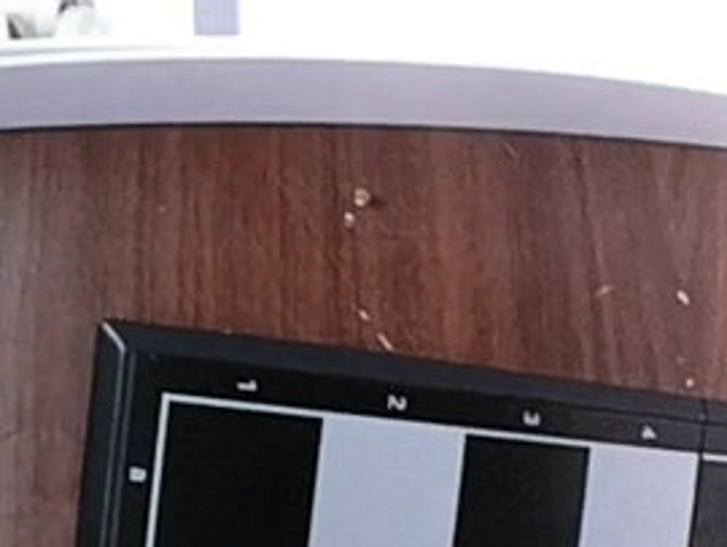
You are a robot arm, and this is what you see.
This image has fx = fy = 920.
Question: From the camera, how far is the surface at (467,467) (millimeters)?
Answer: Maybe 190mm.

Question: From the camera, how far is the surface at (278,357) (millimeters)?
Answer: Maybe 182mm.

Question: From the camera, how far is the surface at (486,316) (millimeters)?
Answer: Maybe 213mm.

